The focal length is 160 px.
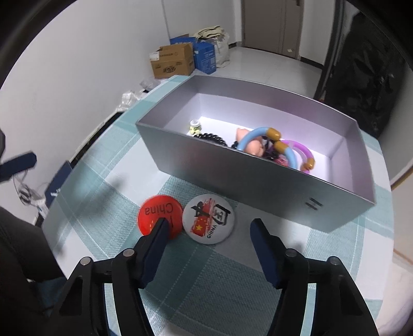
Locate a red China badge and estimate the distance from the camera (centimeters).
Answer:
[159, 213], 12.8 centimeters

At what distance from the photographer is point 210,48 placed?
947 millimetres

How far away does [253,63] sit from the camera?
4.311 ft

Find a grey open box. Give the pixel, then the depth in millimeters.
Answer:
[258, 178], 95 millimeters

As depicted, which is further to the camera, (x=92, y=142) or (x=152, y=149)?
(x=92, y=142)

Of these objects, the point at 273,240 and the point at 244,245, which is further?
the point at 244,245

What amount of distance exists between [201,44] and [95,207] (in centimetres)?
131.4

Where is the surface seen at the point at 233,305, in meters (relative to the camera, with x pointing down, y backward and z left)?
(0.093, -0.090, -0.017)

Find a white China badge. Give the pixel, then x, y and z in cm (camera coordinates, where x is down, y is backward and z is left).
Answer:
(207, 222), at (3.4, -12.1, 0.2)

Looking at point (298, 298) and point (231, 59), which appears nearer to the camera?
point (298, 298)

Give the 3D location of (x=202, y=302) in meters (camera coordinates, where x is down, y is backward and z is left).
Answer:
(0.092, -0.093, 0.007)

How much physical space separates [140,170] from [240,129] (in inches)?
4.44

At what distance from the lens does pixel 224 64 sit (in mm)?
1257

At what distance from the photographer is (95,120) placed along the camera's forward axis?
2.466 ft

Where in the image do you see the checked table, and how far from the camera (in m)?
(108,165), 0.167 m

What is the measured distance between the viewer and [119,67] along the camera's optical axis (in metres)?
0.689

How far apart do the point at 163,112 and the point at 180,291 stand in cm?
15.1

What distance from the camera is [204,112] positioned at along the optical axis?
19.0cm

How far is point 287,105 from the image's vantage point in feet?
0.439

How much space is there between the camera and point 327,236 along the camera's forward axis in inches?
4.28

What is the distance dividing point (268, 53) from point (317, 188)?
2.412 metres
